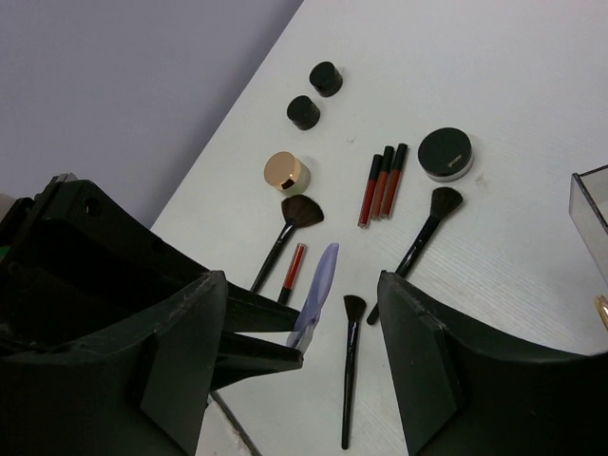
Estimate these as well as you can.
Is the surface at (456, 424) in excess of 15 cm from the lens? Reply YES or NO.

NO

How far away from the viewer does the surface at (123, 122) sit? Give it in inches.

25.0 in

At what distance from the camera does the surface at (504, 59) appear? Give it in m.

0.472 m

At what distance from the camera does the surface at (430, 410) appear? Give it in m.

0.088 m

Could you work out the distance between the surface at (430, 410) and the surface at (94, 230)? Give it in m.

0.130 m

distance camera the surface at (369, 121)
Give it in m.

0.549 m

